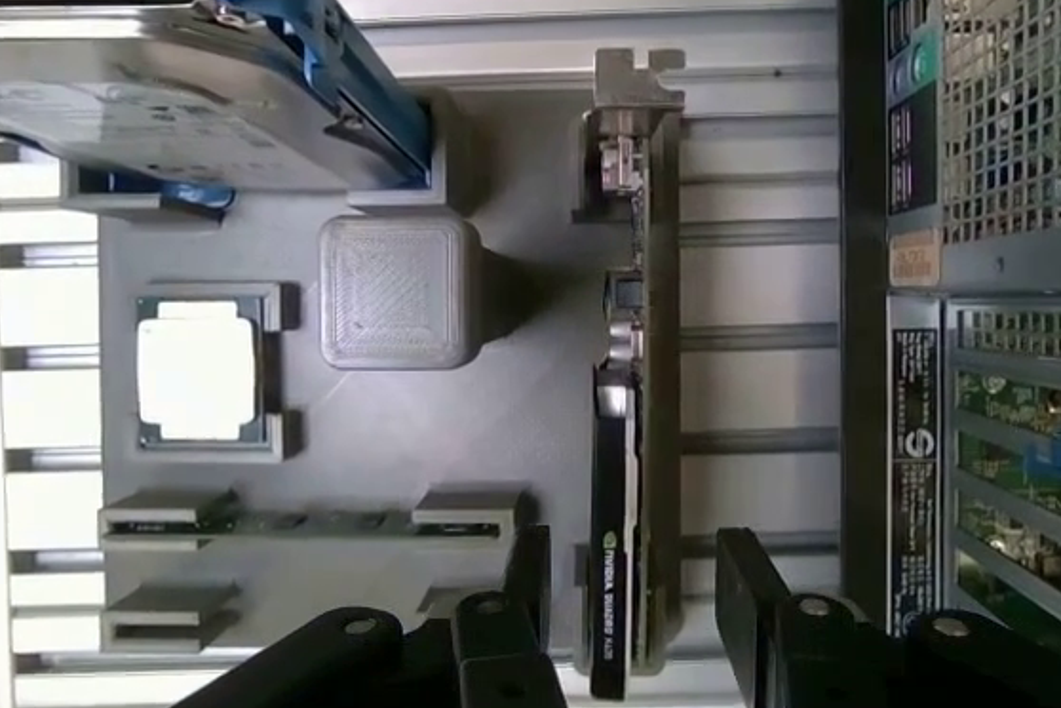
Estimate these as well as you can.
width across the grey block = 3.0 centimeters
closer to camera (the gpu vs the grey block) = the grey block
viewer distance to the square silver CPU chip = 26.5 centimeters
